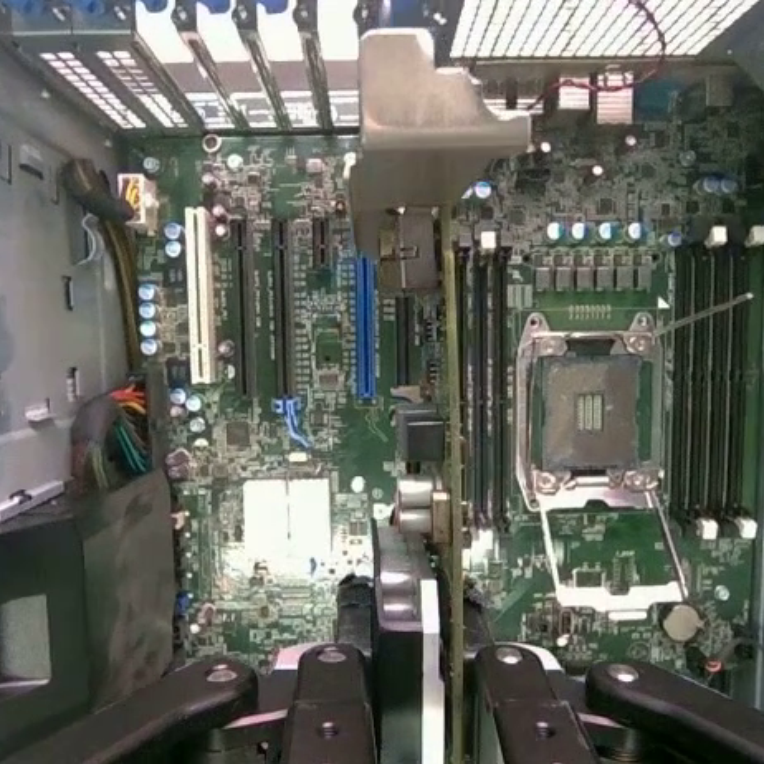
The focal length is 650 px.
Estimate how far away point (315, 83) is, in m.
0.267
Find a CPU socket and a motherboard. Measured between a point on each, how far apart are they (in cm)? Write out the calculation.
CPU socket: pixel (587, 384), depth ≈ 33.5 cm
Motherboard: pixel (611, 257), depth ≈ 33.2 cm
Difference across the image ≈ 6.6 cm
Depth difference = 33.5 - 33.2 = 0.3 cm
Distance = sqrt(difference across the image^2 + depth difference^2) = sqrt(6.6^2 + 0.3^2) = 6.6 cm
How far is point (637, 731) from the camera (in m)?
0.094
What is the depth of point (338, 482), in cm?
33.9
